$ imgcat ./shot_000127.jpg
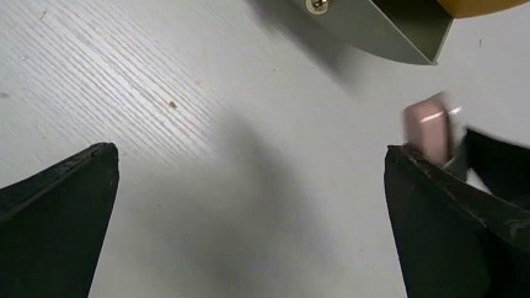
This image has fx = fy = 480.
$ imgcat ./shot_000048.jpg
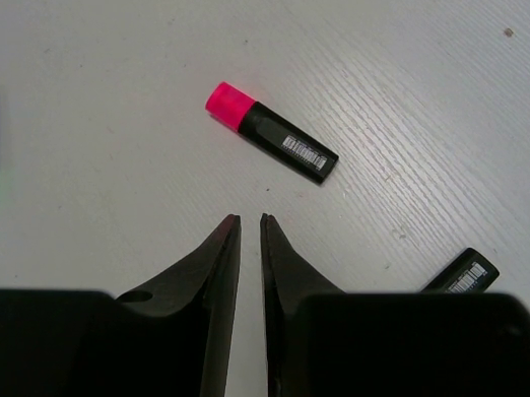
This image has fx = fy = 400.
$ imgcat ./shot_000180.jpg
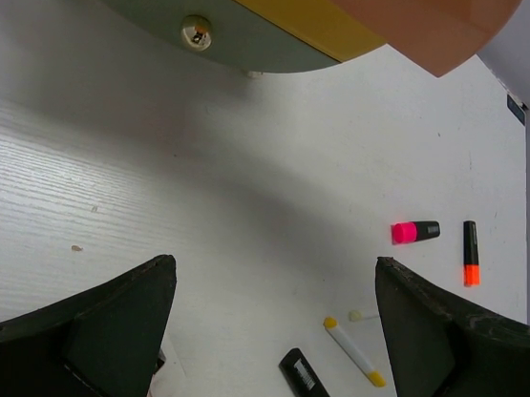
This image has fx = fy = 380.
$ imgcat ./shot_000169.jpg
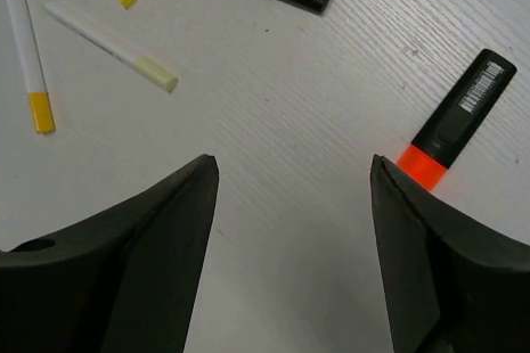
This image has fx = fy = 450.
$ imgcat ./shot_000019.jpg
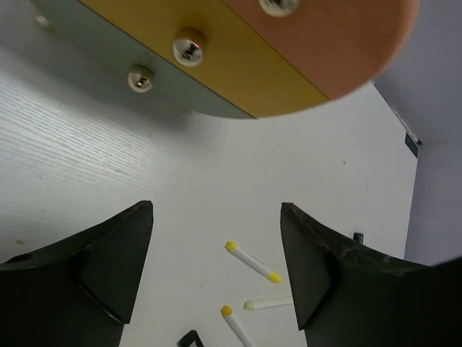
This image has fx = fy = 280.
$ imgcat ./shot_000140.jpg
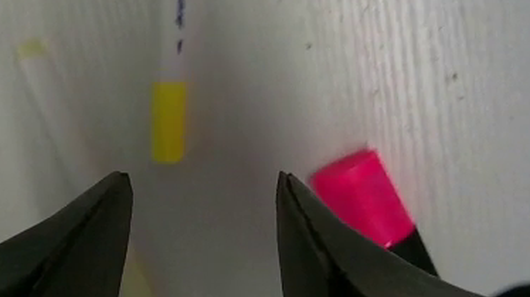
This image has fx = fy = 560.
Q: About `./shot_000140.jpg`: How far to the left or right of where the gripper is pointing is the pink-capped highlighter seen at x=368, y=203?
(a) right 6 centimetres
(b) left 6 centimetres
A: a
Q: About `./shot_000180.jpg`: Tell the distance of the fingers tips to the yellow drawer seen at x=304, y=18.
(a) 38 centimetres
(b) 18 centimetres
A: b
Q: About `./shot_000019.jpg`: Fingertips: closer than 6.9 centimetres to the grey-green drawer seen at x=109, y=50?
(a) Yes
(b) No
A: b
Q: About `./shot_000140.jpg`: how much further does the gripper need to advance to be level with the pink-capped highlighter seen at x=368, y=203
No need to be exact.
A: 2 centimetres
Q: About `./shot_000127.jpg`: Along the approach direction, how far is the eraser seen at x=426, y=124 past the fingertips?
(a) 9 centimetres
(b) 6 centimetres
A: a
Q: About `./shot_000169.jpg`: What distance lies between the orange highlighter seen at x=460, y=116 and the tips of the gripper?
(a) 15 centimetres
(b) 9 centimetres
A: a
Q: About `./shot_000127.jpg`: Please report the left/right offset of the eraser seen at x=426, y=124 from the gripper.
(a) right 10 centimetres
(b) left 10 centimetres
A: a
